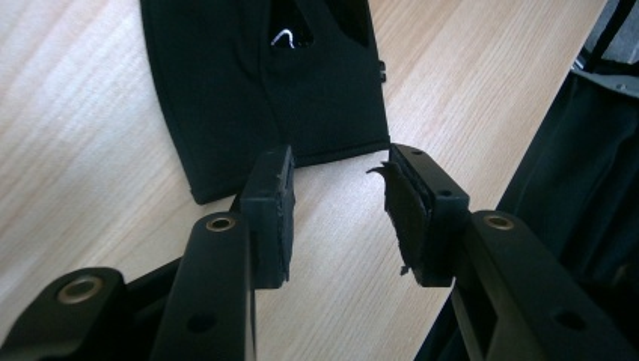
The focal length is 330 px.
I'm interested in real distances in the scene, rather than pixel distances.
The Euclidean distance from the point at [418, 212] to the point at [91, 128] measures 13.0 cm.
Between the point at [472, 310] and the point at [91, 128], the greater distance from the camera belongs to the point at [91, 128].
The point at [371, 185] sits 16.1 cm from the camera.
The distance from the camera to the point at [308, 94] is 14.2 cm.
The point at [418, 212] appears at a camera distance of 8.6 cm.
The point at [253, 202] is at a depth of 7.8 cm.
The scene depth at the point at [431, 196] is 8.1 cm.
